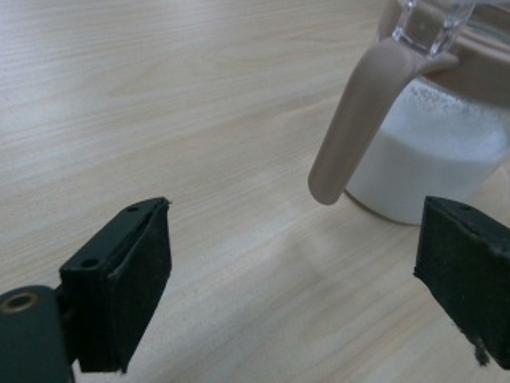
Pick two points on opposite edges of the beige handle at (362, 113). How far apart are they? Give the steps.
True size: about 6.3 cm
Edge pixels: (309, 174), (417, 51)
Size in pixels = sqrt((417 - 309)^2 + (174 - 51)^2) = 164 px
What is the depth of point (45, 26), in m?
0.248
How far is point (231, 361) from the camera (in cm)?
12.7
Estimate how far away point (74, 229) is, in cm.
15.1
